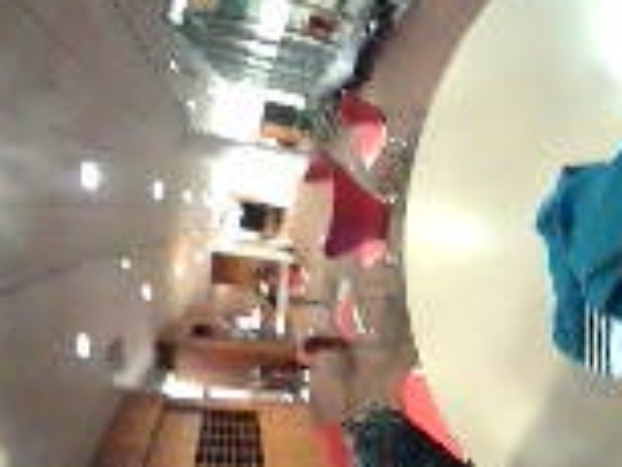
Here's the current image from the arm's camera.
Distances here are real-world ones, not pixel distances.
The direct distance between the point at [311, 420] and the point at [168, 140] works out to 14.9 ft.
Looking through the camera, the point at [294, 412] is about 14.3 ft away.
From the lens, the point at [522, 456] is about 0.9 ft away.
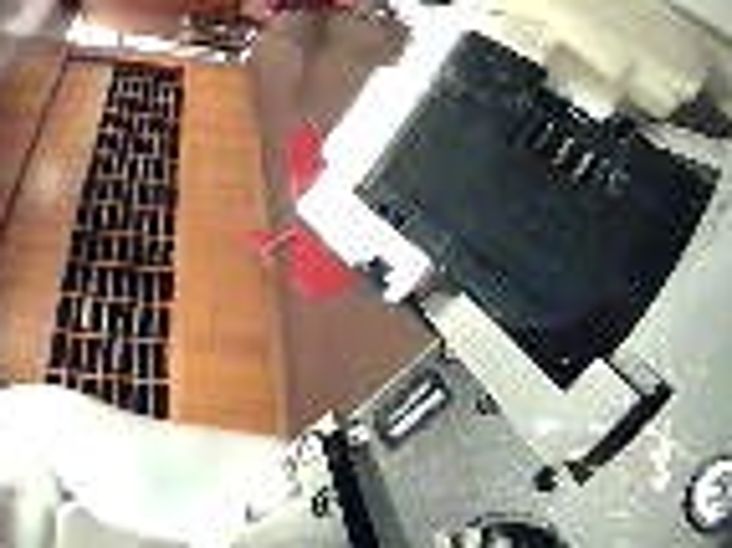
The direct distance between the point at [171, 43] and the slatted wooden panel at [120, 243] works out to 9.5 ft.
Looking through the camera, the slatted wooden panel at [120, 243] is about 8.7 ft away.
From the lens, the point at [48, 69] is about 9.0 ft away.
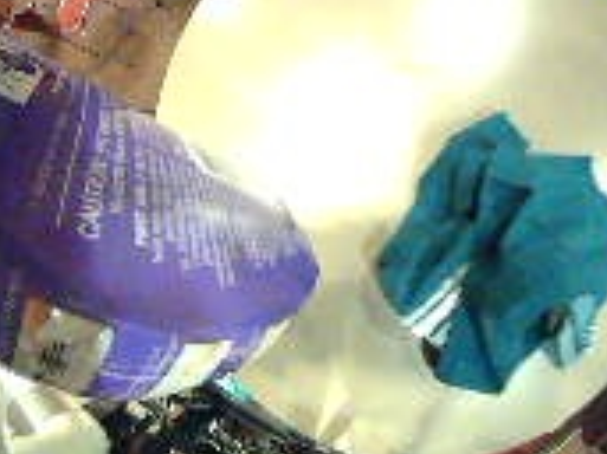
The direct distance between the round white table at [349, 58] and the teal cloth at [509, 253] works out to 0.9 ft.
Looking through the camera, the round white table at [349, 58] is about 0.9 ft away.
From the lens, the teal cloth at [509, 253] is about 0.6 ft away.
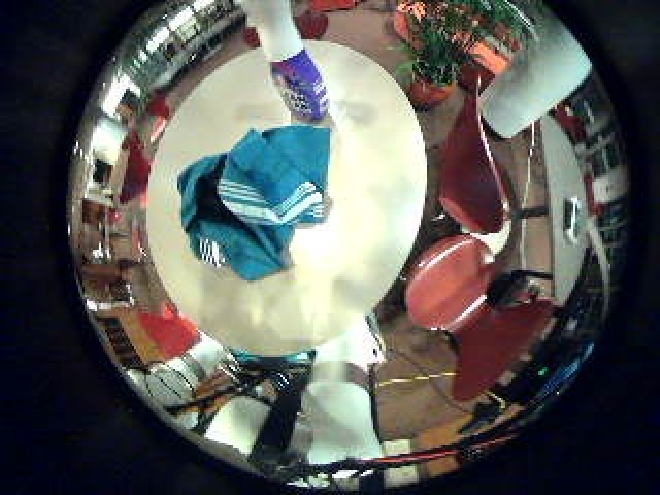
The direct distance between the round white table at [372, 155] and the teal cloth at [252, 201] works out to 0.7 ft.
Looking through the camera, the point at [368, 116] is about 0.9 ft away.
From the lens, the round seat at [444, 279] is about 1.9 ft away.
